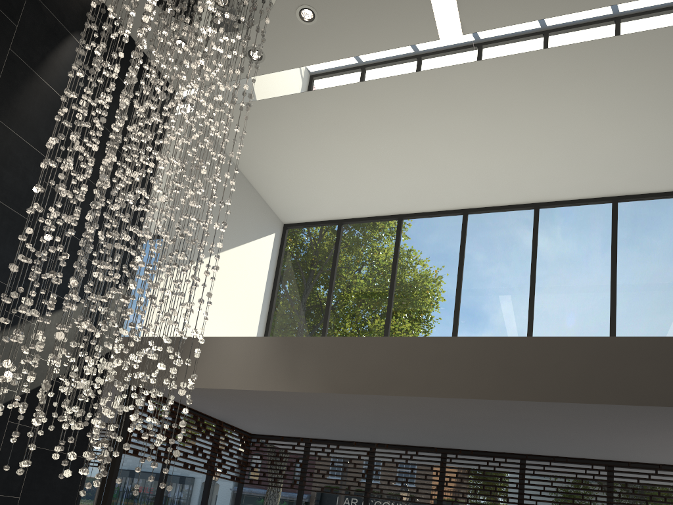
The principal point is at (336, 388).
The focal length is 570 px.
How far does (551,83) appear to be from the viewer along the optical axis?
206 inches

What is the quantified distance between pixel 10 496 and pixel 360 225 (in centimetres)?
545

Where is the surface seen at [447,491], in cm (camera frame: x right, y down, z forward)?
(124, 115, 634)

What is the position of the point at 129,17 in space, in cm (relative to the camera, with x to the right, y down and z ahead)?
(-158, -283, 432)

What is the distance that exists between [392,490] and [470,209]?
12.2ft

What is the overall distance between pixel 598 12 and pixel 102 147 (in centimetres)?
429

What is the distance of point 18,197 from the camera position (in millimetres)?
4321

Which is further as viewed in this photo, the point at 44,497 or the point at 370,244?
the point at 370,244

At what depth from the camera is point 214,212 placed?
669 cm

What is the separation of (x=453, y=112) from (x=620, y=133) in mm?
1694

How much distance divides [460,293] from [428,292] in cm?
41

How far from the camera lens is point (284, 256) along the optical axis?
816cm

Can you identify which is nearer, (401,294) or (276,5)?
(276,5)

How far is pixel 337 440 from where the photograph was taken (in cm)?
699

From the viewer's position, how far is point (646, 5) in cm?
438

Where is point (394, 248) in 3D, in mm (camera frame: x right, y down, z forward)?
(772, -1855, 7521)

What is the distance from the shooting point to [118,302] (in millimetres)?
3888

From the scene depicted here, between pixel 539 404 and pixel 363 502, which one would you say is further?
pixel 363 502

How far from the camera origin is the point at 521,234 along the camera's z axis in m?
6.97

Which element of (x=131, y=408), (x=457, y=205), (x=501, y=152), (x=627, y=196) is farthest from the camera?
(x=457, y=205)

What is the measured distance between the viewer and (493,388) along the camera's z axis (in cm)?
422

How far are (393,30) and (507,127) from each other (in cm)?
161

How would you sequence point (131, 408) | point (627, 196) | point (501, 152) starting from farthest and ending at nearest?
point (627, 196) > point (501, 152) > point (131, 408)
